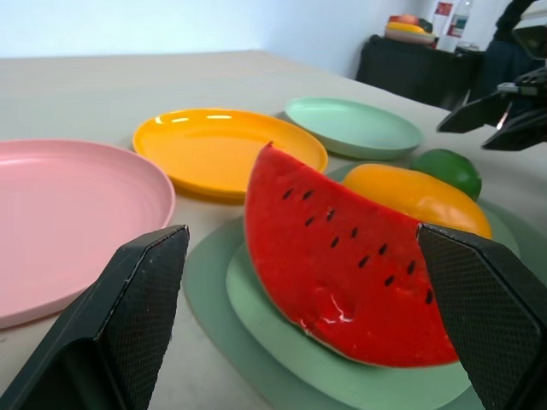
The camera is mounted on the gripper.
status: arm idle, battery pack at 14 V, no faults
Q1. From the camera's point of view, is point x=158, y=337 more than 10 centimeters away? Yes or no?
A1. No.

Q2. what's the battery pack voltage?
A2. 14 V

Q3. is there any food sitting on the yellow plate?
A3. No, the yellow plate is empty.

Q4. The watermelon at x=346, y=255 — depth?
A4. About 16.6 centimeters.

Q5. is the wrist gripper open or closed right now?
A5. The gripper is open, with its two fingers spread apart.

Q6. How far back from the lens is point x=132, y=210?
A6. About 24.5 centimeters.

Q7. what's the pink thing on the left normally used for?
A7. It's a plate, normally used for serving or holding food.

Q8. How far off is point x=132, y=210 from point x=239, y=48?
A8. About 76.3 centimeters.

